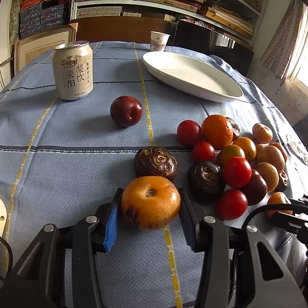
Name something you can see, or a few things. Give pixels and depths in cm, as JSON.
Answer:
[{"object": "round yellowish fruit", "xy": [150, 203], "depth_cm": 9.2}]

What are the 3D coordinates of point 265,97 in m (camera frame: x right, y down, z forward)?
(0.437, -0.221, 0.413)

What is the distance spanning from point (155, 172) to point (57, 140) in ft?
0.403

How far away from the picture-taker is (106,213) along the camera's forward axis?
0.082 meters

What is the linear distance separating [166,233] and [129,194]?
50 millimetres

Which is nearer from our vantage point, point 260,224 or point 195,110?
point 260,224

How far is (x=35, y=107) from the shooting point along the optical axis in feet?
0.566

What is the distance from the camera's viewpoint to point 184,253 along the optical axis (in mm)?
99

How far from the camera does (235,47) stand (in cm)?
104.4

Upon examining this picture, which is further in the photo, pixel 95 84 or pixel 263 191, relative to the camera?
pixel 95 84

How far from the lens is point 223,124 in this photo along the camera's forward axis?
0.519 ft

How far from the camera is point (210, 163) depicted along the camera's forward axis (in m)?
0.143

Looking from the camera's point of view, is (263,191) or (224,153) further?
(224,153)

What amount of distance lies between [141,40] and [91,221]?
4.589 ft

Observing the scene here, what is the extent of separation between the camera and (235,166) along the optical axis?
0.385ft

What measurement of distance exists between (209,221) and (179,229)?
0.049 metres

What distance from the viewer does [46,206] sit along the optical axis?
101 mm

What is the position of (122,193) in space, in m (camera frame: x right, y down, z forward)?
(-0.023, 0.029, 0.103)
